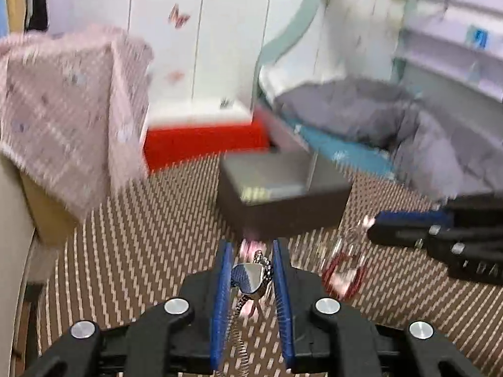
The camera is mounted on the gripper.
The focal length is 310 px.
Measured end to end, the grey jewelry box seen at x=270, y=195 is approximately 16 cm.
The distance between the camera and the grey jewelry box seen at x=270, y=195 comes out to 32 cm.
